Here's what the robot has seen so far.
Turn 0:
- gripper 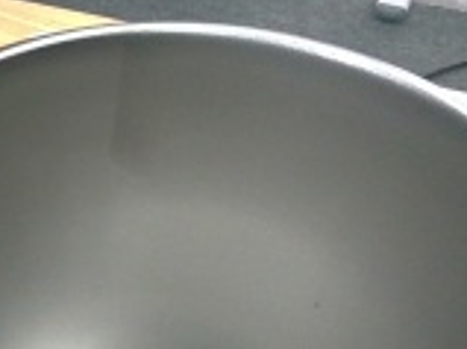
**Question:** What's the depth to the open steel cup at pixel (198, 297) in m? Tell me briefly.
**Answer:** Looks like 0.124 metres.

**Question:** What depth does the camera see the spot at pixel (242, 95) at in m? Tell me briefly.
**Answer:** 0.104 metres or so.

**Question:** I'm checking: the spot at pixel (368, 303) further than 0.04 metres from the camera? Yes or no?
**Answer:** yes

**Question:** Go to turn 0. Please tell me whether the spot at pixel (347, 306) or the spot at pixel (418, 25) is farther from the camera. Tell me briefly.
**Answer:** It's the spot at pixel (418, 25).

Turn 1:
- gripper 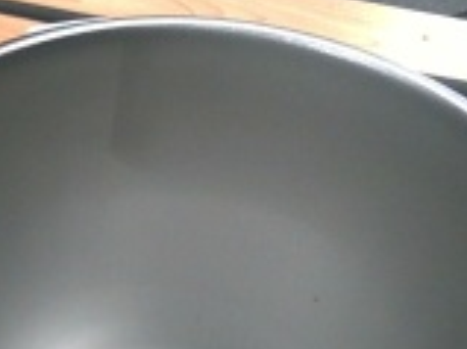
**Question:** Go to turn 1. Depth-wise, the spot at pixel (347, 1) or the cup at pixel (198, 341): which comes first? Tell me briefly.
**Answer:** It's the cup at pixel (198, 341).

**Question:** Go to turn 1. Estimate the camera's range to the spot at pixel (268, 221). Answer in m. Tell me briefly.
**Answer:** Close to 0.115 metres.

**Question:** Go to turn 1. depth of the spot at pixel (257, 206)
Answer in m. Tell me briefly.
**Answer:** I'd estimate 0.115 metres.

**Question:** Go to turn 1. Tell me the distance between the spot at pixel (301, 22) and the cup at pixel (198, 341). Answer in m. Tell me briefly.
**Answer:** ~0.243 metres

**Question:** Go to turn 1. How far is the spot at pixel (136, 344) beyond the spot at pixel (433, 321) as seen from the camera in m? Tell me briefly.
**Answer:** The spot at pixel (136, 344) sits 0.029 metres further back.

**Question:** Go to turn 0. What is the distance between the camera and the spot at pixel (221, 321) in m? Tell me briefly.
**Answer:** It's about 0.125 metres away.

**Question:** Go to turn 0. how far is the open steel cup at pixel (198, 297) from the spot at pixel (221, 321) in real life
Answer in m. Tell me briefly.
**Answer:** That's roughly 0.006 metres.

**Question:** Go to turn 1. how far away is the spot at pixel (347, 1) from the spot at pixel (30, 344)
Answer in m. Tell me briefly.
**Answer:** 0.283 metres or so.

